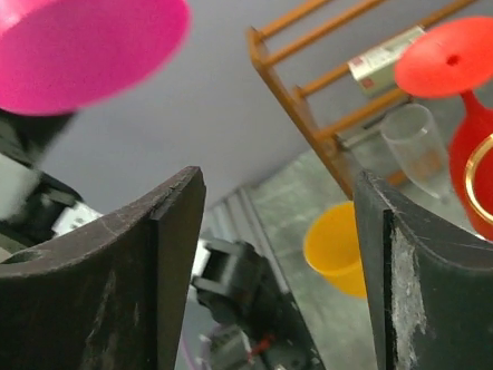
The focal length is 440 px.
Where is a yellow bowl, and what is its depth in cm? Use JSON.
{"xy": [330, 246], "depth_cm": 48.0}
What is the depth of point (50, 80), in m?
0.162
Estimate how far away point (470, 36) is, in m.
0.283
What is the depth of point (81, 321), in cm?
6.7
